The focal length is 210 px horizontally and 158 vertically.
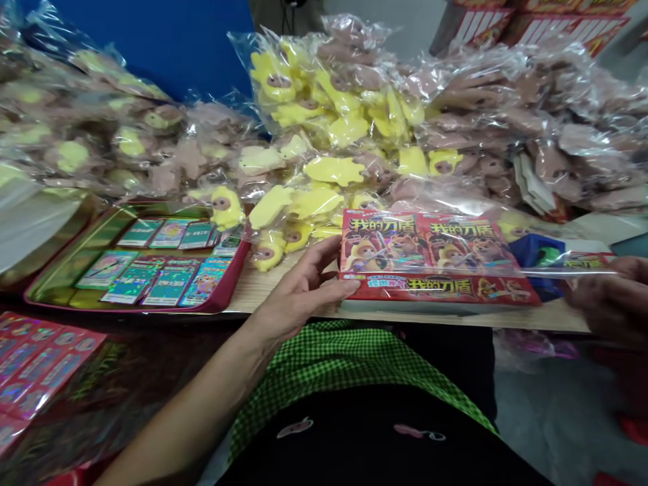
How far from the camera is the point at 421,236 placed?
10.09 inches

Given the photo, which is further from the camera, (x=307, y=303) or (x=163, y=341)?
(x=163, y=341)

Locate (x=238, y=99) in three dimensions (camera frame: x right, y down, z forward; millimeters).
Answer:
(-177, -400, 458)

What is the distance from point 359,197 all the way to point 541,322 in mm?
418

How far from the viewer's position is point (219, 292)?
12.79 inches

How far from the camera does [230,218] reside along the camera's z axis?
385mm

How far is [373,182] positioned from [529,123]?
0.302 meters

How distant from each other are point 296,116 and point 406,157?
23.1 cm

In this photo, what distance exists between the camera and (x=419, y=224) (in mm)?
268

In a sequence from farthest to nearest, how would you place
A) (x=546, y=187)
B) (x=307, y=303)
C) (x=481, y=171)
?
(x=481, y=171) > (x=546, y=187) > (x=307, y=303)

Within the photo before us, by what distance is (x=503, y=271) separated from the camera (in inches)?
8.89

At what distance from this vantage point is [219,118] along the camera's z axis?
1.403 feet

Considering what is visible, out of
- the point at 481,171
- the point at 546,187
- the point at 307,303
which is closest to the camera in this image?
the point at 307,303

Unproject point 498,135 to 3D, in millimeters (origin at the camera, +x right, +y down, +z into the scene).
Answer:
(354, -291, 410)

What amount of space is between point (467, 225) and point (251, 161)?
1.271 feet

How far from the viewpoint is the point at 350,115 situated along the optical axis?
0.378 metres

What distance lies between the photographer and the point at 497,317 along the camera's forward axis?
32.6 cm

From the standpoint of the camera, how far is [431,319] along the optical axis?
332 mm

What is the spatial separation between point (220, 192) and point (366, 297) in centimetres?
34.5

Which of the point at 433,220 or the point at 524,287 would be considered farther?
the point at 433,220

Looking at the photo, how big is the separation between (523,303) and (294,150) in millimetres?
435

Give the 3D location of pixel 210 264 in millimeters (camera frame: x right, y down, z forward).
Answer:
(-198, 49, 384)
